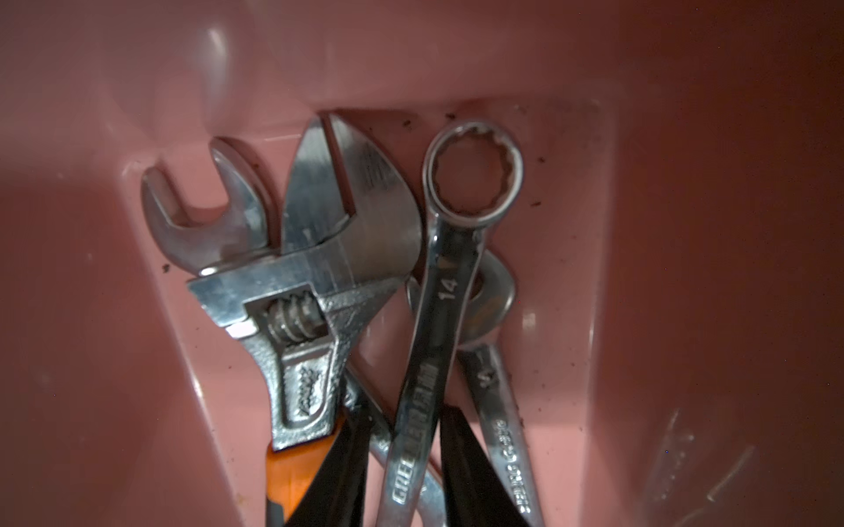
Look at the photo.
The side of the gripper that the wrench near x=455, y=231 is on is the right.
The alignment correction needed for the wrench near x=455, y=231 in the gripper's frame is 1.0 centimetres right and 6.0 centimetres up.
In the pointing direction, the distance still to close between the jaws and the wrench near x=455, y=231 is 0.8 centimetres.
